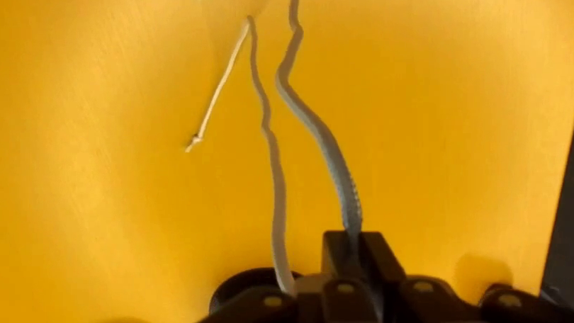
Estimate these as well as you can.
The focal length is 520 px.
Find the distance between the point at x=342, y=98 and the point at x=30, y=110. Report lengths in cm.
39.9
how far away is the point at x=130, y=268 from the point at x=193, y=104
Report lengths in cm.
29.9
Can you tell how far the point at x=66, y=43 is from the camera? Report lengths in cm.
62.1
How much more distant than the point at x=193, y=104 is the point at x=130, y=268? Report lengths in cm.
13.1
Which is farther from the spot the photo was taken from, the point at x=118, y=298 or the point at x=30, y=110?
point at x=118, y=298
